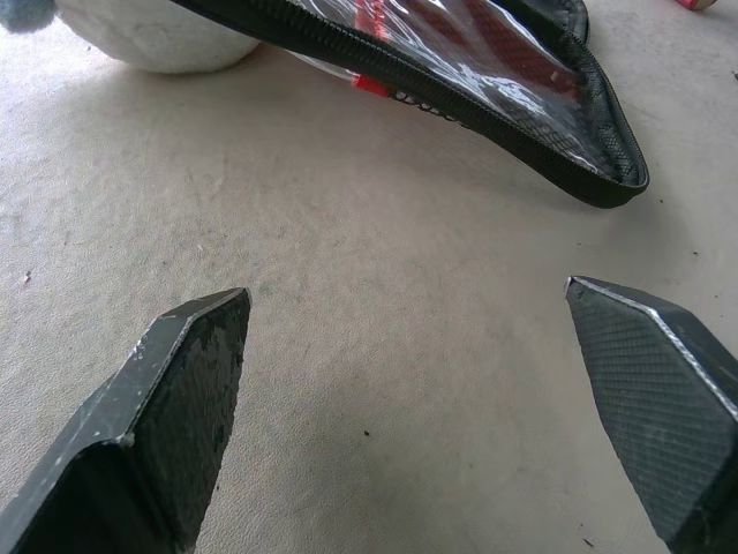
**Question:** Camera distance of the surface at (345, 88)? Reply in plain English.
**Answer:** Roughly 18.0 centimeters.

**Question:** For the log: distance between the surface at (720, 30) and the surface at (522, 139)? Reply in plain English.
**Answer:** About 25.1 centimeters, straight-line.

**Question:** Please compute the straight-line distance between the surface at (299, 401) and the surface at (601, 35). Reply in plain English.
**Answer:** I'd say 26.3 centimeters.

